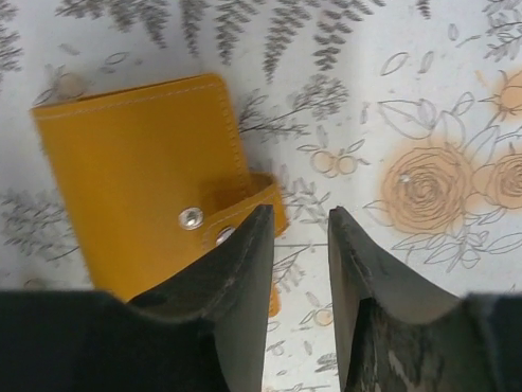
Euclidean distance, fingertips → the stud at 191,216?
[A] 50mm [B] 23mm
A

